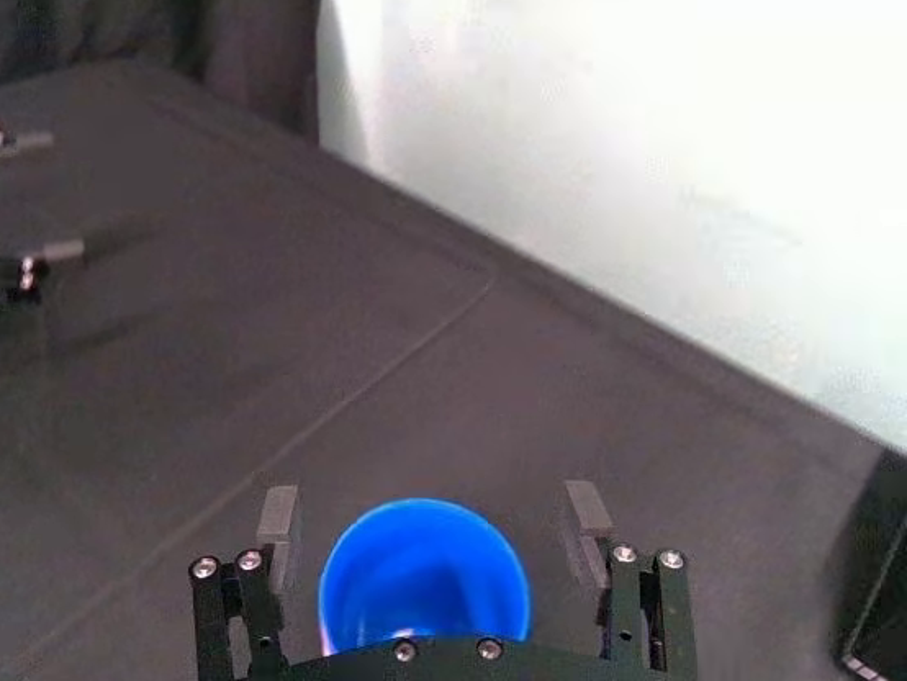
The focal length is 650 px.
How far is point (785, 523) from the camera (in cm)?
33.2
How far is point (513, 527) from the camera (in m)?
0.328
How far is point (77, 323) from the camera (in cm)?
43.2
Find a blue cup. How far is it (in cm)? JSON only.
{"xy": [421, 567], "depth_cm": 23.7}
